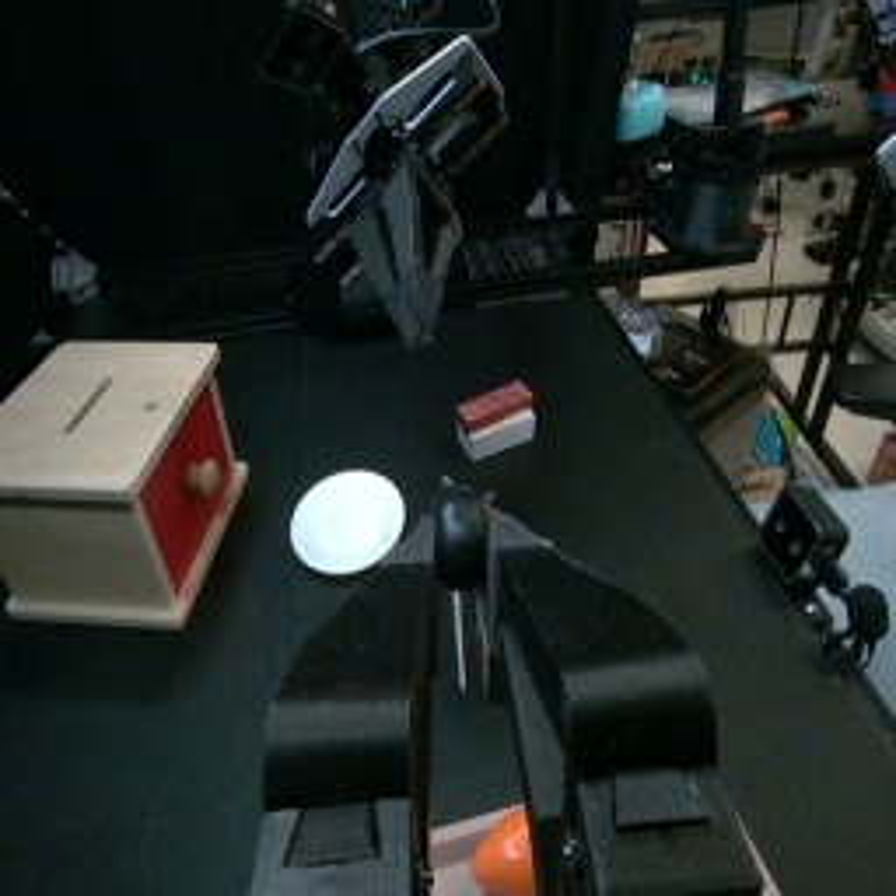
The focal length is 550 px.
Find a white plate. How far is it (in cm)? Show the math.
Location: (351, 519)
Edges: (307, 562), (386, 483)
Apparent size = √((386 - 307)² + (562 - 483)²) = 112 px
Real size ≈ 9.2 cm
Distance from the camera = focal length × real size / apparent size = 550 × 9.2 / 112 = 45.2 cm
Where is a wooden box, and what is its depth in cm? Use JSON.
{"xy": [124, 484], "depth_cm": 35.4}
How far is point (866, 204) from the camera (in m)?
1.502
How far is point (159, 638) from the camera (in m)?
0.412
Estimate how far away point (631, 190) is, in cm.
96.2
